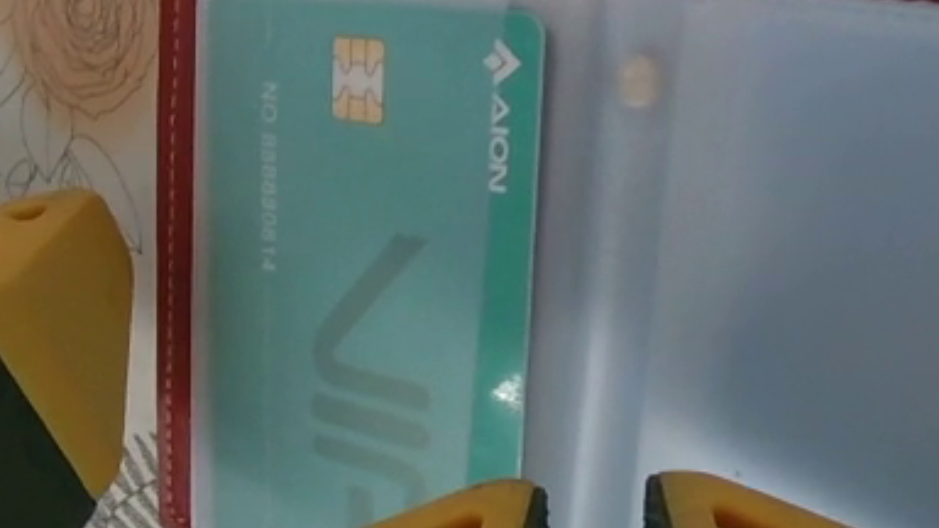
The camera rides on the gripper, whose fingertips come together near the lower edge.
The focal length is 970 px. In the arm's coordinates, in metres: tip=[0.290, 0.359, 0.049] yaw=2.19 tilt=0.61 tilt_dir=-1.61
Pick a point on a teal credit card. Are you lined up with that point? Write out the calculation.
Teal credit card: at (372, 287)
Where the gripper would land if it went straight down: (706, 434)
Gap right in the picture ≈ -0.044 m
Gap up in the picture ≈ 0.016 m
Picture right, in the arm's axes = (cos(yaw), sin(yaw)) = (cos(2.19), sin(2.19)) = (-0.580, 0.814)
Picture up, in the arm's axes = (-sin(yaw), cos(yaw)) = (-0.814, -0.580)
Move = gap right × picture right + gap up × picture up = -0.044 × (-0.580, 0.814) + 0.016 × (-0.814, -0.580) = (0.012, -0.045) m
Target = tip + move = (0.290, 0.359) + (0.012, -0.045) = (0.302, 0.314) m
Distance to move = √(0.012² + (-0.045)²) = 0.047 m
Lined up (within 0.02 m)? 0.047 ≥ 0.02, so no
